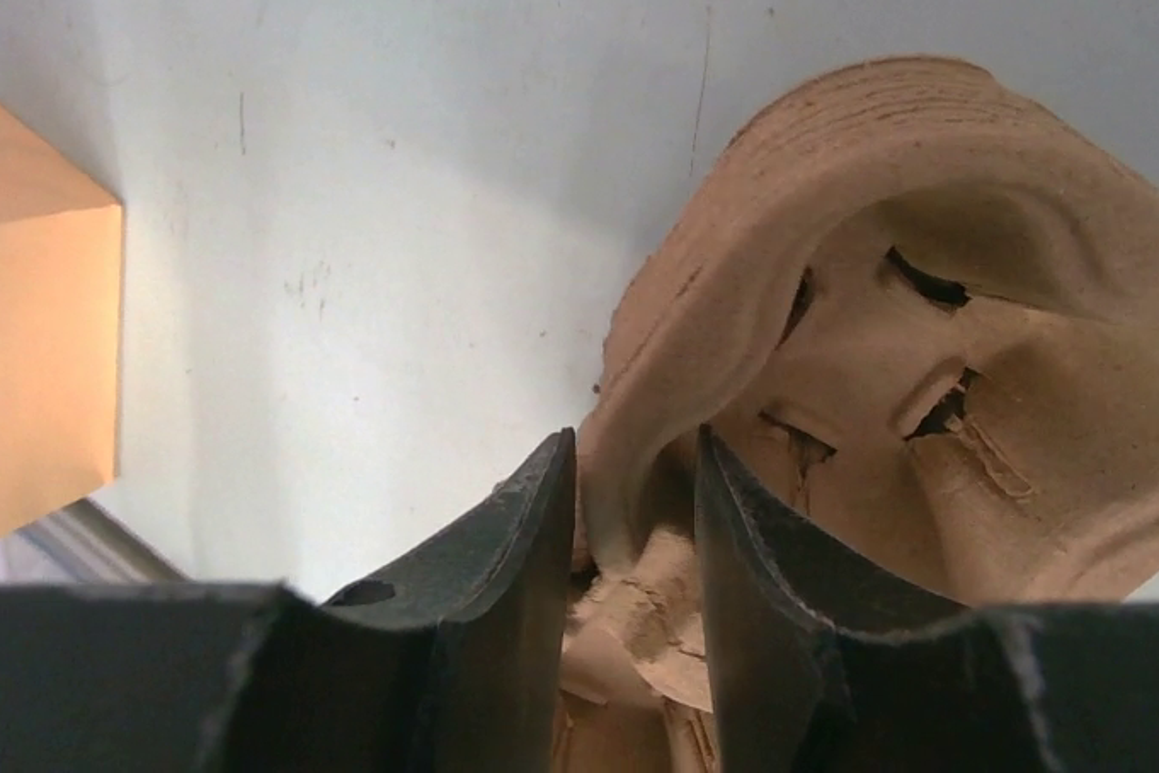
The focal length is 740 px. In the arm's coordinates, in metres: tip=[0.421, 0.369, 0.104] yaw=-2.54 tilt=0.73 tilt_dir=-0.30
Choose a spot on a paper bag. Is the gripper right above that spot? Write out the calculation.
Paper bag: pixel (16, 218)
Spot straight below the gripper: (778, 334)
Gap right in the image ~ -0.346 m
Gap up in the image ~ 0.018 m
Image right, in the arm's axes = (cos(yaw), sin(yaw)) = (cos(-2.54), sin(-2.54)) = (-0.824, -0.566)
Image up, in the arm's axes = (-sin(yaw), cos(yaw)) = (0.566, -0.824)
Move = gap right * image right + gap up * image up = -0.346 * (-0.824, -0.566) + 0.018 * (0.566, -0.824) = (0.295, 0.181) m
New position = tip + move = (0.421, 0.369) + (0.295, 0.181) = (0.716, 0.550) m
Length of the move = sqrt(0.295**2 + 0.181**2) = 0.346 m
Lined up (within 0.02 m)? 0.346 >= 0.02, so no
